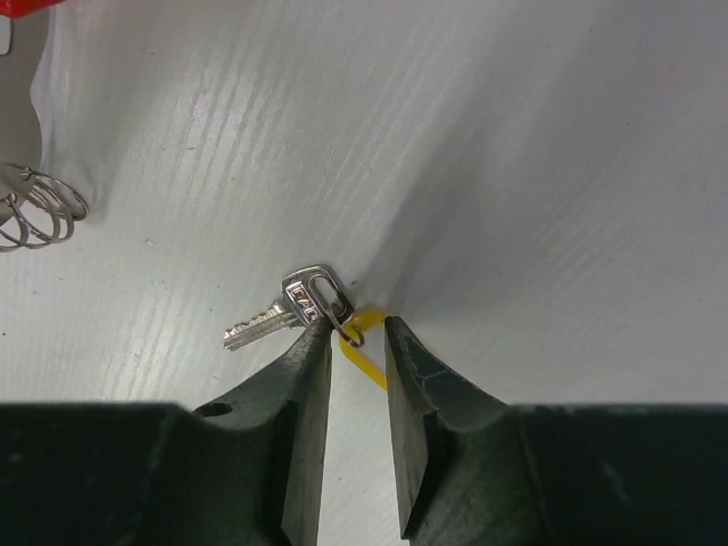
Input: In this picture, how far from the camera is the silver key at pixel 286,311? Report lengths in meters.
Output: 0.156
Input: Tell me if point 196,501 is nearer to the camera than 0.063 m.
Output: yes
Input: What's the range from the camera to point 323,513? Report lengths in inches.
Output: 8.2
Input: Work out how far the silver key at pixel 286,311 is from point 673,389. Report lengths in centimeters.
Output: 14.1
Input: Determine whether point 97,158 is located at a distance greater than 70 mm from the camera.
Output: yes
